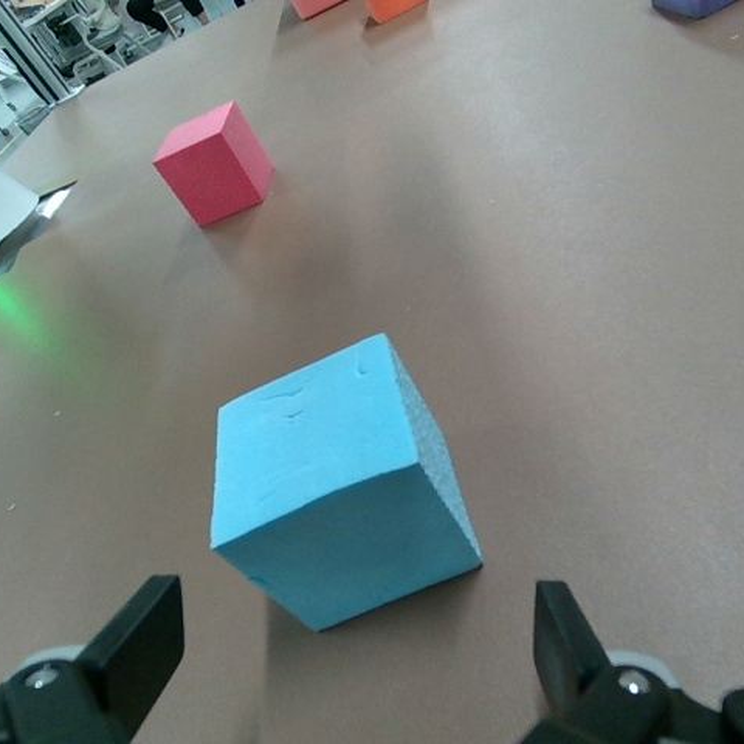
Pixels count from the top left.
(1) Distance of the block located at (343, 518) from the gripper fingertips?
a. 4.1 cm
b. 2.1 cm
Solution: b
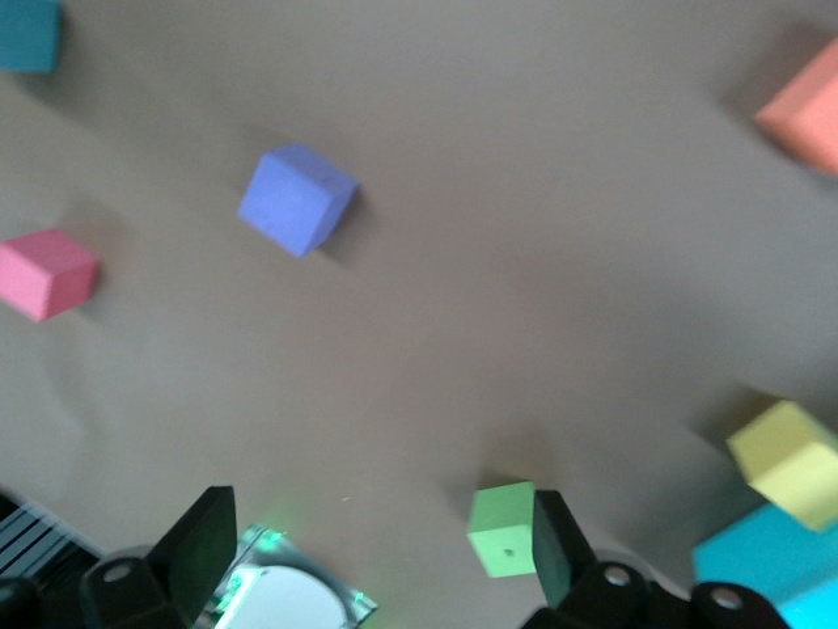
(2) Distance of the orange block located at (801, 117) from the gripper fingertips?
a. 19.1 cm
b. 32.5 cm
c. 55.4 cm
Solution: b
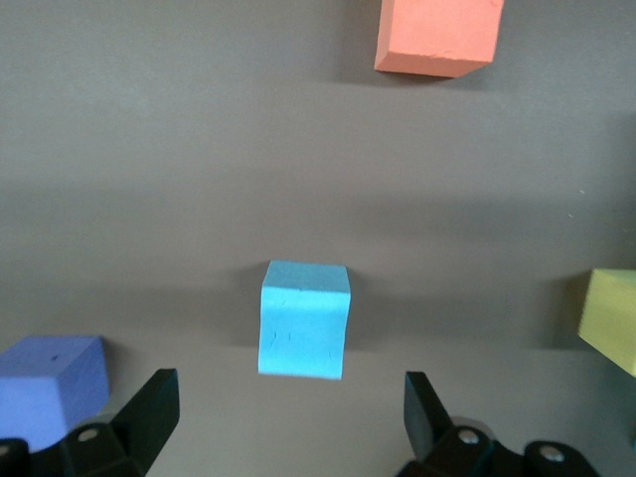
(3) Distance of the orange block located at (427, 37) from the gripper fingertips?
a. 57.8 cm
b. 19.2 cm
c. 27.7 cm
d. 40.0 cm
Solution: b
